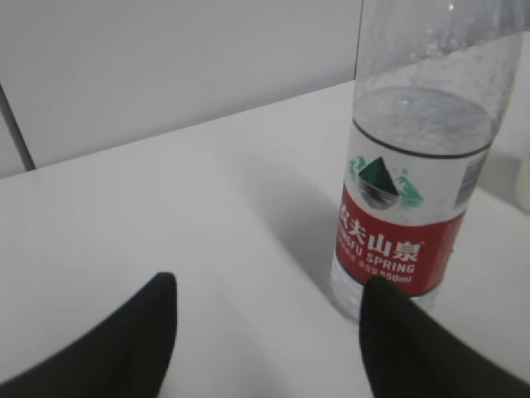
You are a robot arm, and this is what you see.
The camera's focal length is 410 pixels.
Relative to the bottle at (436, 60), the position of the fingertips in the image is lower.
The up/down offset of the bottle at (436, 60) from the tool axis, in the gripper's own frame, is 61 millimeters up.
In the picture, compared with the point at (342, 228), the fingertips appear lower.
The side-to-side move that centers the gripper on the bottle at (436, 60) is 65 millimeters right.
